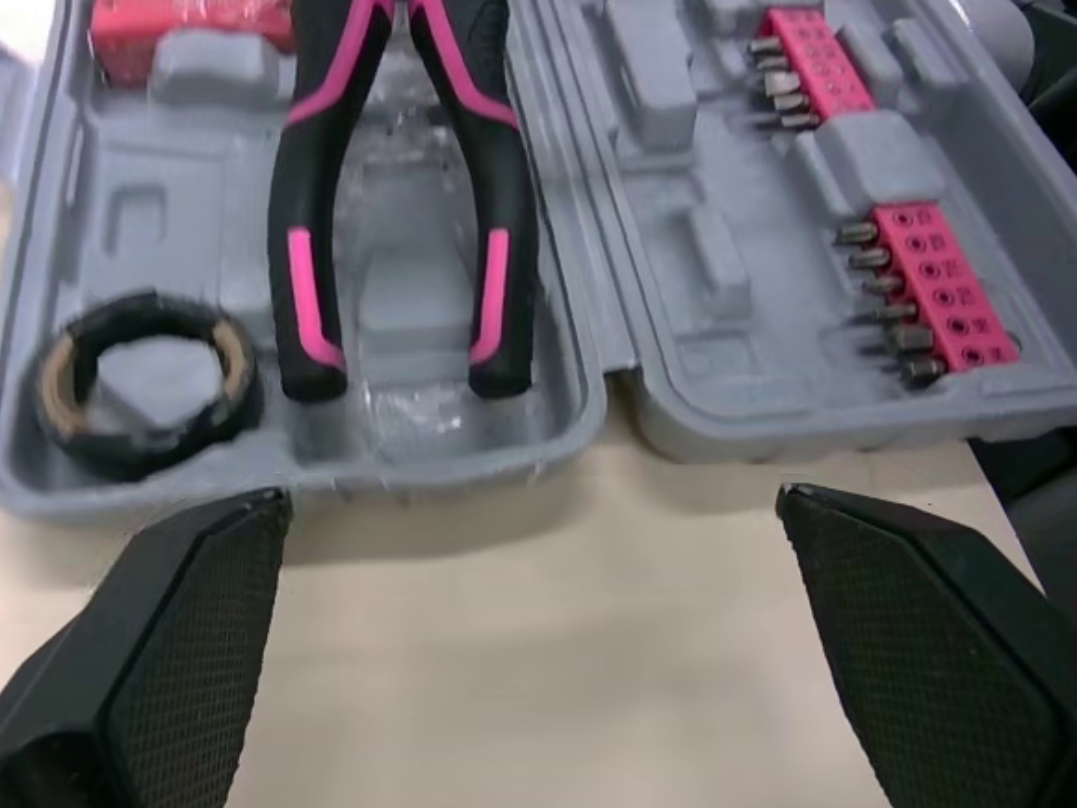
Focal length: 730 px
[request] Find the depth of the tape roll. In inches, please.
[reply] Maybe 6 inches.
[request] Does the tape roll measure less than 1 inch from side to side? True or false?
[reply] False.
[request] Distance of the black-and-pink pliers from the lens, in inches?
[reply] It's about 5 inches away.
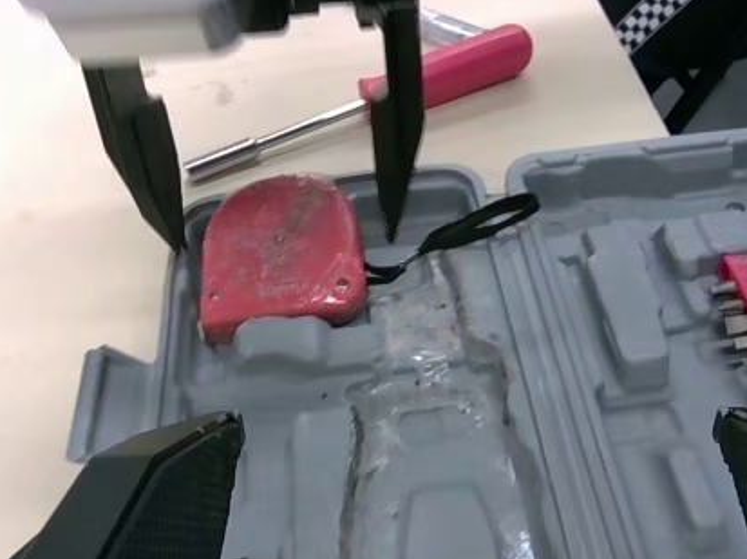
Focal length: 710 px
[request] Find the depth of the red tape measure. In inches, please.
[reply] Maybe 10 inches.
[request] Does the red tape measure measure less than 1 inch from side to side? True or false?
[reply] False.
